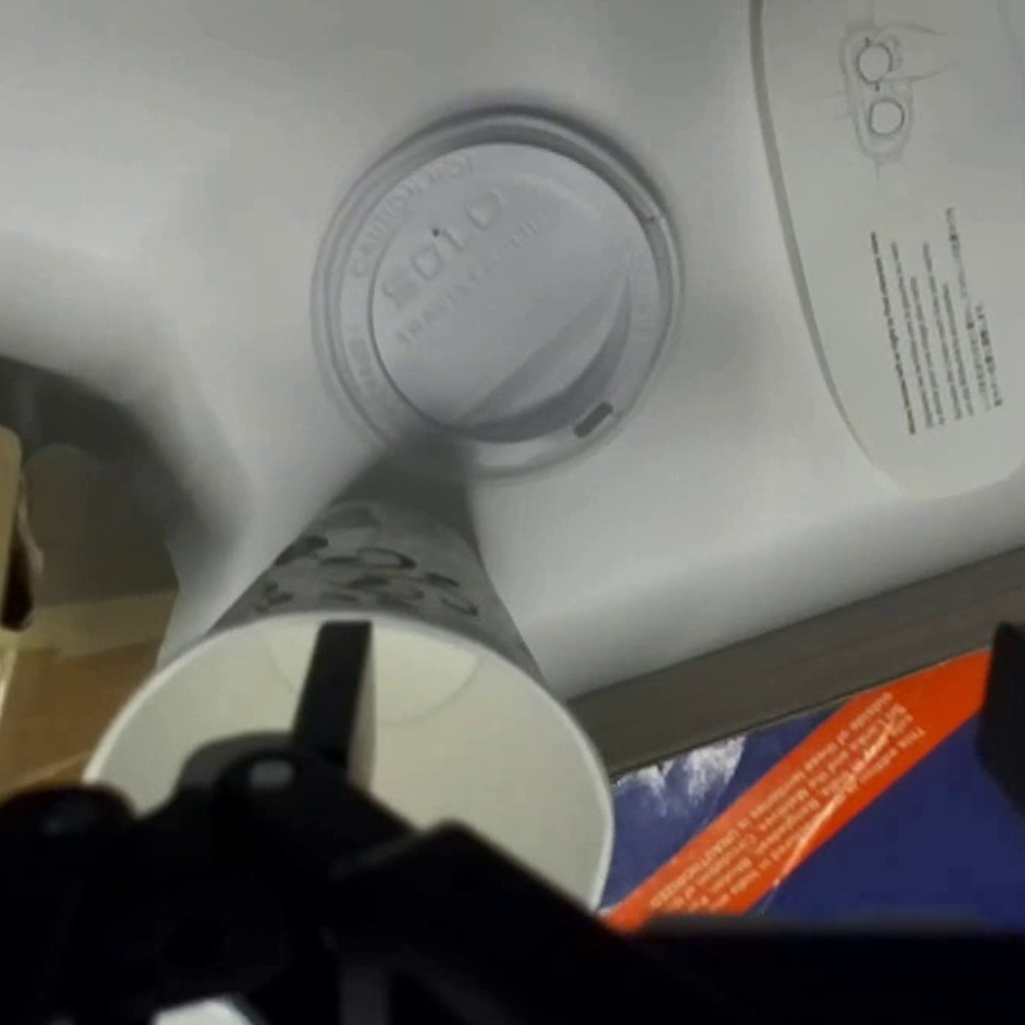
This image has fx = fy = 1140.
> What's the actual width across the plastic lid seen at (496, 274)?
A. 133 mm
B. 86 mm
B
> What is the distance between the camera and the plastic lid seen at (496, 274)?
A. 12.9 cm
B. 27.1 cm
B
